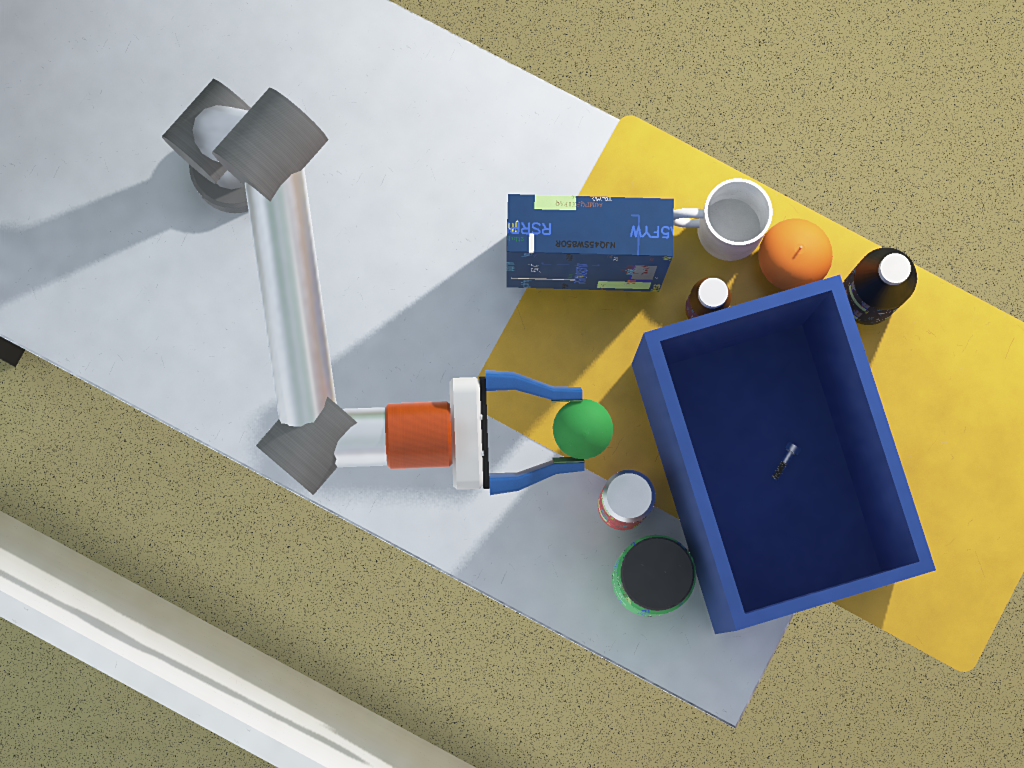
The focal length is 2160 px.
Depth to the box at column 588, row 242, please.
2.13 metres, roughly.

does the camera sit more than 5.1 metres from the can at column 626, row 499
no

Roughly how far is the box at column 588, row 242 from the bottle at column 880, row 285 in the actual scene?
About 0.30 metres.

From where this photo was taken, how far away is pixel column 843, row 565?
Maybe 2.29 metres.

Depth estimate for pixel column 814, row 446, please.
Estimated at 2.30 metres.

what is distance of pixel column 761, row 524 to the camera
2.29 metres.

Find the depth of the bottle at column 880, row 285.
2.18 metres from the camera.

